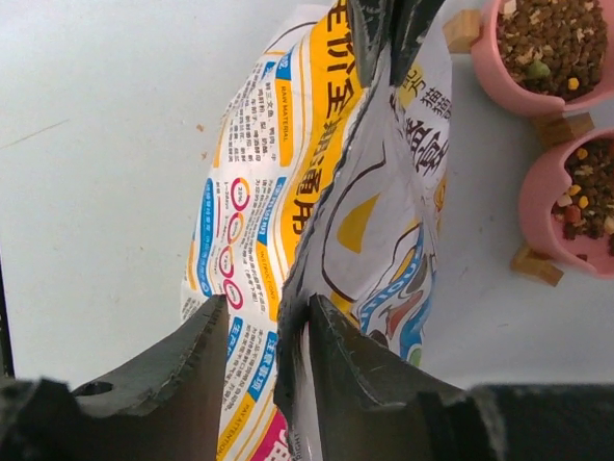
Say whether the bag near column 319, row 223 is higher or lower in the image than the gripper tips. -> Higher.
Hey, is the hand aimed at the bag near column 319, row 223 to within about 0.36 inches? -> No.
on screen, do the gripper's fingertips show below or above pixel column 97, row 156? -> Below.
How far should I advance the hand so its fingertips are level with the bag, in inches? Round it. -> 1
